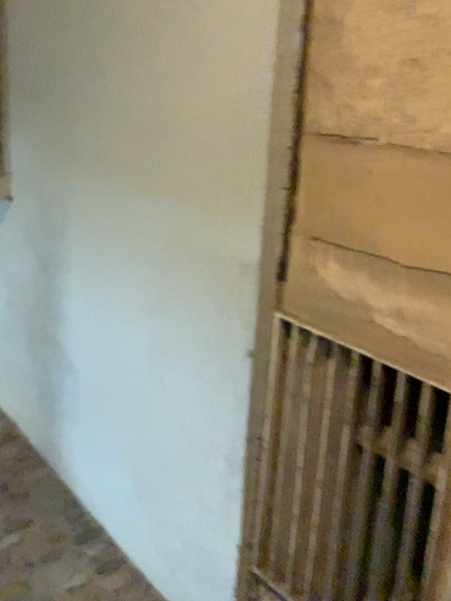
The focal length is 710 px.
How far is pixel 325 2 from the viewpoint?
1.25 m

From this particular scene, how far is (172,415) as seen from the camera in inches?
73.1

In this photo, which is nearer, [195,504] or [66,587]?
[195,504]

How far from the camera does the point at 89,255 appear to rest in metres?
2.22

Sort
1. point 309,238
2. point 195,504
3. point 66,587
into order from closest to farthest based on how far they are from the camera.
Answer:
1. point 309,238
2. point 195,504
3. point 66,587

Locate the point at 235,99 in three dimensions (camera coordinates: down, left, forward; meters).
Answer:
(-0.41, -0.02, 1.43)

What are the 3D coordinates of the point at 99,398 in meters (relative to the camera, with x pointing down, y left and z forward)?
(0.31, 0.40, 2.28)

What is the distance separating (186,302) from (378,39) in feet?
2.58

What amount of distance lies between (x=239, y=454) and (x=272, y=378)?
230mm

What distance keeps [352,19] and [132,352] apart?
3.73 feet

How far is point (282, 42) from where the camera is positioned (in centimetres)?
129

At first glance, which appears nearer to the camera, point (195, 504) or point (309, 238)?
point (309, 238)

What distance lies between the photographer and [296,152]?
137 centimetres

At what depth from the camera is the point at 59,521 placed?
92.2 inches

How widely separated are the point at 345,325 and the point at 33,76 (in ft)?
5.68

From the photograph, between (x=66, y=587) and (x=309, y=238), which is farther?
(x=66, y=587)

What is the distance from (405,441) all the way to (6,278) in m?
2.18

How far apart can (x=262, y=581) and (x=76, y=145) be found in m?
1.36

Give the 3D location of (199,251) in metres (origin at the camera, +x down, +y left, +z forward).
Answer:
(-0.11, 0.06, 1.63)

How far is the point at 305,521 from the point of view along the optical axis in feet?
5.00

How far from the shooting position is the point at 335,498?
145cm

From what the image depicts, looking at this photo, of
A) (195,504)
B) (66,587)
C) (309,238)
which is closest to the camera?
(309,238)

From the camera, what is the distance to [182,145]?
1637 millimetres
